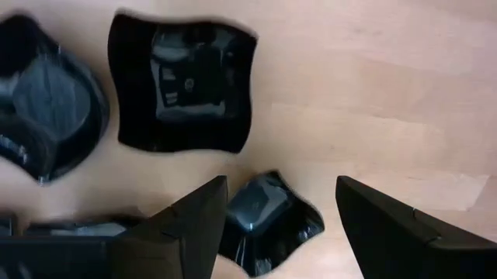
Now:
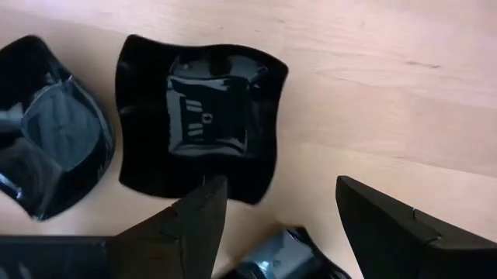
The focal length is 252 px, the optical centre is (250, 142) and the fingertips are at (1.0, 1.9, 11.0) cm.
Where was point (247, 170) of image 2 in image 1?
[227, 126]
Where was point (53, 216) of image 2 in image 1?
[56, 179]
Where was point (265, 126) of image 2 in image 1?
[241, 89]
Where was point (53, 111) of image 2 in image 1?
[43, 84]
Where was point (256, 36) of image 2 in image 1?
[230, 6]
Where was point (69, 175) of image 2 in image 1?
[65, 143]
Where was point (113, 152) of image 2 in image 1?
[109, 116]
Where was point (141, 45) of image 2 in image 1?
[127, 20]
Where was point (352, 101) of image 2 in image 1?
[312, 64]
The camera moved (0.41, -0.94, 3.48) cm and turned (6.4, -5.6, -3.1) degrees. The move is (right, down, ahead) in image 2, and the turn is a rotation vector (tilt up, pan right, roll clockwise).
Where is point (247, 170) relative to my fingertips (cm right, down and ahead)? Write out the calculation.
Same point in image 1: (227, 126)
Lens distortion: small
With the camera's turn undone = (227, 126) rotated by (-6.4, 5.6, 3.1) degrees = (252, 154)
Shift in y = 154 − 170 = -16 px
Pixels from centre = 154 − 142 = 12 px
Depth = (focal length × move down − pixels from centre × move ahead) / shift = (252 × (-0.94) − 12 × 3.48) / (-16) = (-236.88 − 41.76) / (-16) = -278.64 / (-16) = 17.4 cm
Right of the camera = (x − centre x) × depth / focal length = (247 − 250) × 17.4 / 252 = -0.2 cm
Down from the camera = (y − centre y) × depth / focal length = (170 − 142) × 17.4 / 252 = 1.9 cm
Offset = (right, down, depth) − fingertips = (-0.2, 1.9, 17.4) − (1.0, 1.9, 11.0) = (-1.2, 0.0, 6.4) cm
Between the fingers? no
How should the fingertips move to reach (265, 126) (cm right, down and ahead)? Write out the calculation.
Same point in image 1: (241, 89)
Lens distortion: small
With the camera's turn undone = (241, 89) rotated by (-6.4, 5.6, 3.1) degrees = (268, 118)
Shift in y = 118 − 126 = -8 px, too small to triangulate
Estimated depth ≈ 17.5 cm
Right of the camera = (x − centre x) × depth / focal length = (265 − 250) × 17.5 / 252 = 1.0 cm
Down from the camera = (y − centre y) × depth / focal length = (126 − 142) × 17.5 / 252 = -1.1 cm
Offset = (right, down, depth) − fingertips = (1.0, -1.1, 17.5) − (1.0, 1.9, 11.0) = (0.0, -3.0, 6.5) cm
Between the fingers? no
